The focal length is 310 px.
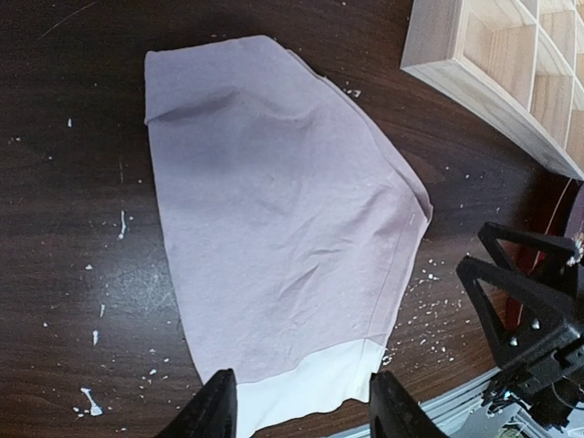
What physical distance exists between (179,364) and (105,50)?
0.198 meters

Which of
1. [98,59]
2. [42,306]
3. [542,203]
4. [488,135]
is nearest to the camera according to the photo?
[98,59]

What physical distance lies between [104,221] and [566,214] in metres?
0.484

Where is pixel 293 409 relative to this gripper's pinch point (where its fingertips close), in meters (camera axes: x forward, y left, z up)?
(0.139, 0.007, -0.103)

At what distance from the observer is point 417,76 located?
7.17 inches

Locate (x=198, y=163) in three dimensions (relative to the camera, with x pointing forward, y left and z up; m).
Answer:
(0.155, 0.055, 0.034)

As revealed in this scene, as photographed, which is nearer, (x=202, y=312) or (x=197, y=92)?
(x=197, y=92)

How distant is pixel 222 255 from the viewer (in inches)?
6.87

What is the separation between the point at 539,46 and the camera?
0.585 feet

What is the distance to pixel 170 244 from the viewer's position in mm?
161

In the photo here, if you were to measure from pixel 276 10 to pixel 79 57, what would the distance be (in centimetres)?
11.0

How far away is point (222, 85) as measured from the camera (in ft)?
0.481

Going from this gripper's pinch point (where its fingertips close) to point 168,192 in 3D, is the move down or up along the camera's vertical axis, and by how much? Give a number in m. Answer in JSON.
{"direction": "up", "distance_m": 0.072}

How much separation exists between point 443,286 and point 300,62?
22.1 cm

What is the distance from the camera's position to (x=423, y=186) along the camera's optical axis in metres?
0.213

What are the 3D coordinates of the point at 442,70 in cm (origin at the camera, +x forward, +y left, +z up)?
(15.8, -8.7, 9.7)

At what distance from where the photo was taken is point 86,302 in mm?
151

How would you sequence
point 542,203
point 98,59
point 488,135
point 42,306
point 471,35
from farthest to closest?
1. point 542,203
2. point 488,135
3. point 471,35
4. point 42,306
5. point 98,59

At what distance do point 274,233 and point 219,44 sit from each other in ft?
0.367

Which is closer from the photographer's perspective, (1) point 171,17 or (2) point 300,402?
(1) point 171,17

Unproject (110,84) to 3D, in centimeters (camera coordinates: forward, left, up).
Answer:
(12.5, 9.8, 7.4)

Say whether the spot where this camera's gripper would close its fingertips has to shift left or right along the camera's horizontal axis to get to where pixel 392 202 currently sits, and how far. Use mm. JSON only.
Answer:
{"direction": "right", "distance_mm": 63}

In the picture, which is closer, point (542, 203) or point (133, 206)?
point (133, 206)

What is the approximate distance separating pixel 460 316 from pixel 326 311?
0.172m

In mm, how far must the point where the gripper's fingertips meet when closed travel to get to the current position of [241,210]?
105

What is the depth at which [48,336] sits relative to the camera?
0.146 metres

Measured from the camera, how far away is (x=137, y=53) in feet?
0.412
